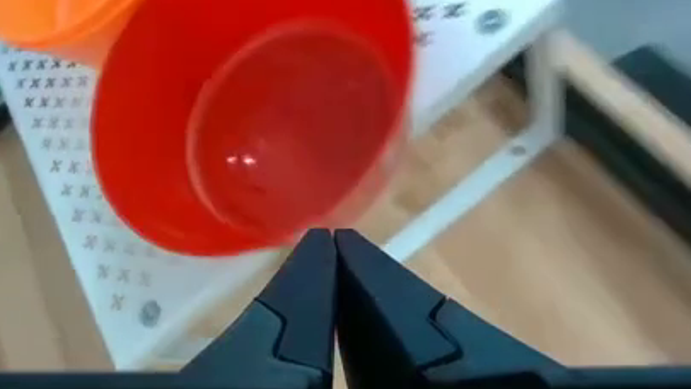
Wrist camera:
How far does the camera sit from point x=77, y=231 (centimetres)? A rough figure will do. 24
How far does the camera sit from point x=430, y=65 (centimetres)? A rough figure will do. 21
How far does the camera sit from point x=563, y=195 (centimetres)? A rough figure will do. 31
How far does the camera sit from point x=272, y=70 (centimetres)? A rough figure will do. 22
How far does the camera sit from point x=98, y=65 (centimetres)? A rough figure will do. 23
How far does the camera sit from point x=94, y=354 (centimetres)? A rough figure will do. 38
